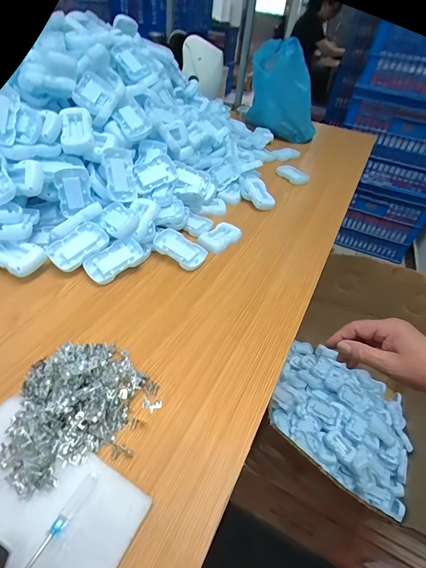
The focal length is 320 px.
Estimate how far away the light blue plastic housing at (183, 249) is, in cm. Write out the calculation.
Edges: (156, 235), (202, 263)
Real span ≈ 9.6 cm
Span in the image = √((202 - 156)² + (263 - 235)²) = 54 px
Distance from the camera = focal length · real span / span in the image = 320 · 9.6 / 54 = 56.9 cm
